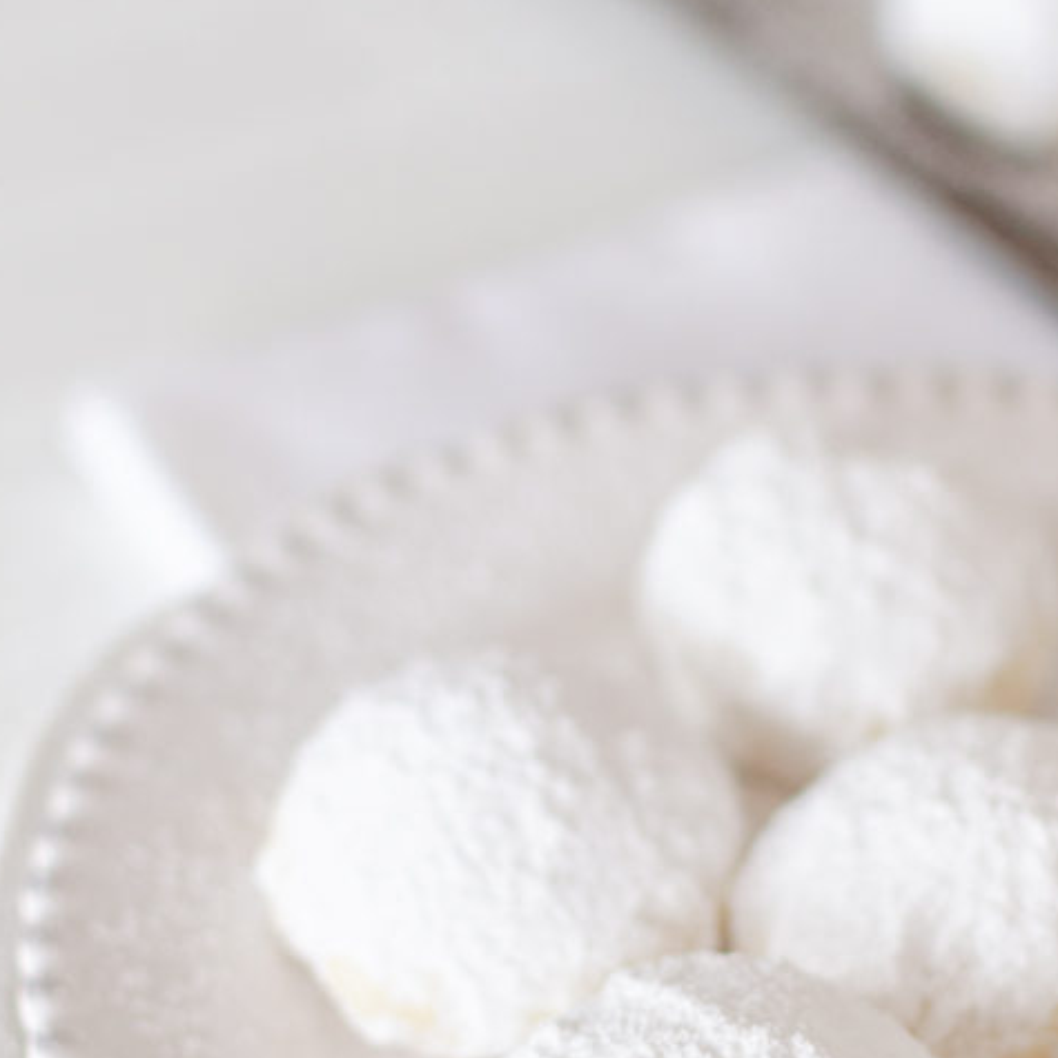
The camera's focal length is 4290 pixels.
**Question:** What's the camera depth reading for the white linen napkin @ (564, 344)? Report lengths in m. Just the number.
**Answer:** 0.520

